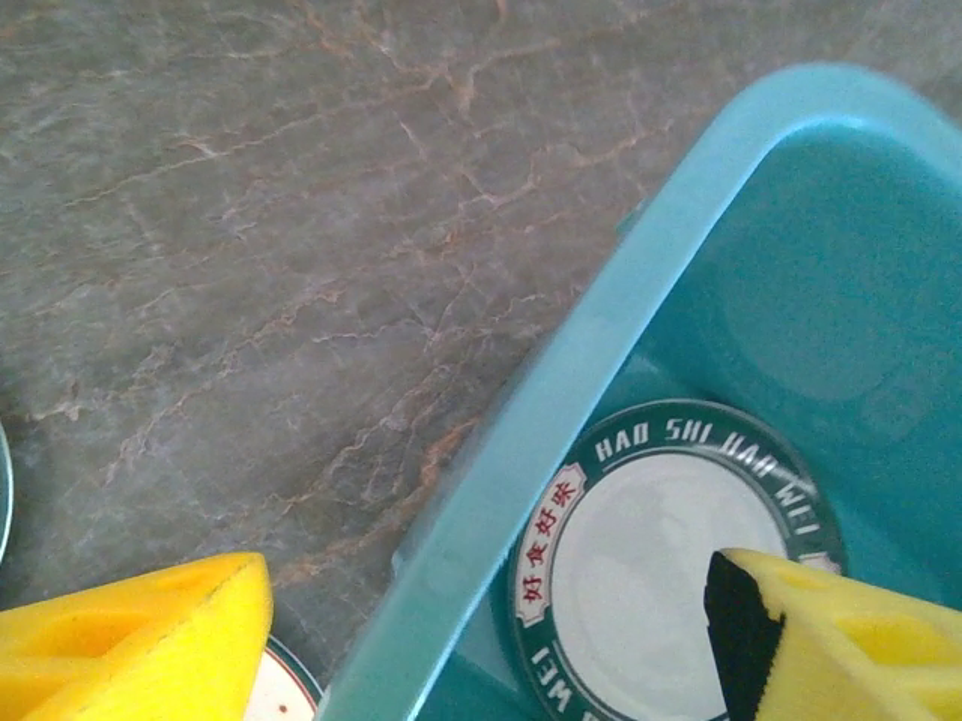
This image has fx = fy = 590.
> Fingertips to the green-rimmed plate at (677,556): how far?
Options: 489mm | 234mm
234mm
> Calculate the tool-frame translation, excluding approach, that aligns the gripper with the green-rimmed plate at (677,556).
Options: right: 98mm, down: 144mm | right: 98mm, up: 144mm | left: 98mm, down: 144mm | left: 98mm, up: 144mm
right: 98mm, down: 144mm
